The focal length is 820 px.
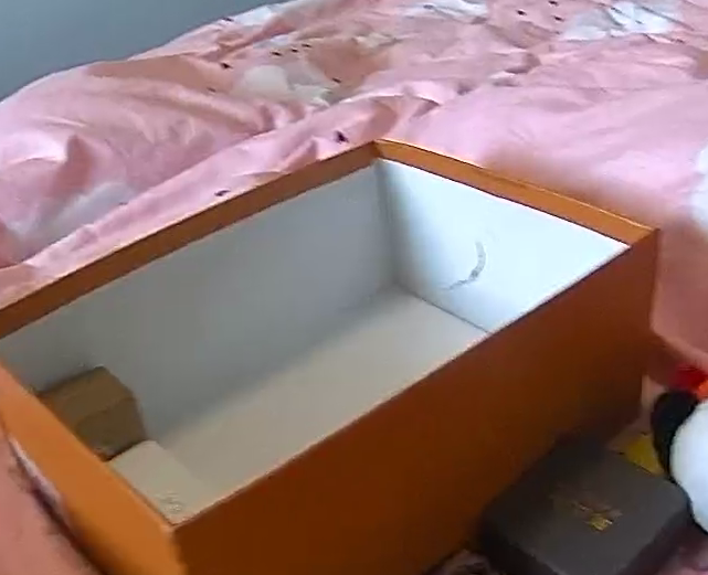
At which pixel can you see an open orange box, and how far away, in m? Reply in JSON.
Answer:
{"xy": [404, 496], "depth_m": 0.328}

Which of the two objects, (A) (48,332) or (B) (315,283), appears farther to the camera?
(B) (315,283)

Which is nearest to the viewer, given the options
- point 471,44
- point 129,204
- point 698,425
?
point 698,425

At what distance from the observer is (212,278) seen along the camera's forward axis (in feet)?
1.641

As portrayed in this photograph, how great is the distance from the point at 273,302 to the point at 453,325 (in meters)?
0.123

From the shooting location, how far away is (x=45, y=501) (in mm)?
415

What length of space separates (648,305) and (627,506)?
0.119 m

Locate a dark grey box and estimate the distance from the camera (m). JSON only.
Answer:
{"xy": [587, 531], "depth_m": 0.349}

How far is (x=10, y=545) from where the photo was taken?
0.380 meters

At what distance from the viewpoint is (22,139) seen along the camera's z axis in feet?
2.588

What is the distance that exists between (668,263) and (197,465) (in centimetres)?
31.0

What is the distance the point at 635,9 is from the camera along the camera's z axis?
117.6 centimetres

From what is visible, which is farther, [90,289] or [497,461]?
[90,289]

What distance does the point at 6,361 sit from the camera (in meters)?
0.417

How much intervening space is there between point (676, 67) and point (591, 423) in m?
0.422

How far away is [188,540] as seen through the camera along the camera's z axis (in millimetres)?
256

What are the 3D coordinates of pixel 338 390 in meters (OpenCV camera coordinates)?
(-0.010, 0.064, 0.512)

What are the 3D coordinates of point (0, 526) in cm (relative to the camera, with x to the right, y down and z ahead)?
(-18.4, 12.2, 39.0)

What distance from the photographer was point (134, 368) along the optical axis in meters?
0.477
